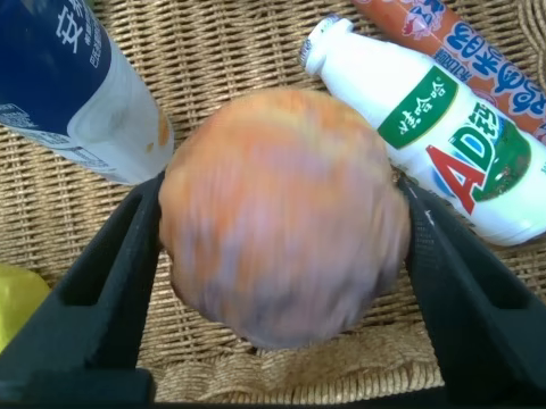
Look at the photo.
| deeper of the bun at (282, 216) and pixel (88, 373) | The bun at (282, 216). |
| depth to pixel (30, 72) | 94 millimeters. |
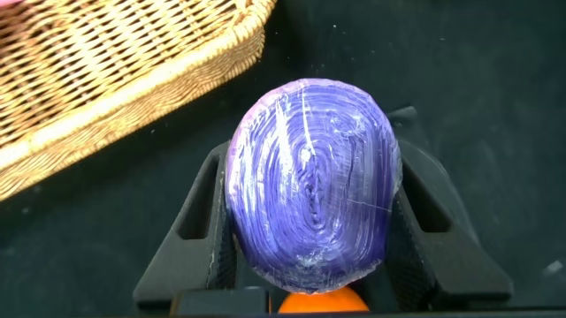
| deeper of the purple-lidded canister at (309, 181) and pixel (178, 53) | Pixel (178, 53). |
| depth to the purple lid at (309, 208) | 80 millimeters. |
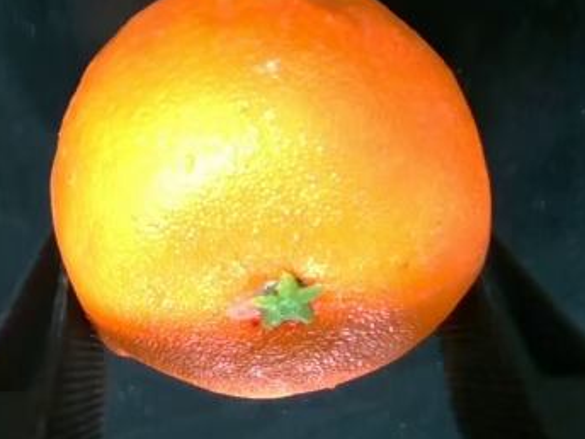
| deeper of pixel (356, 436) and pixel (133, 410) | Pixel (356, 436). |
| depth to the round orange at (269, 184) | 72 millimeters. |
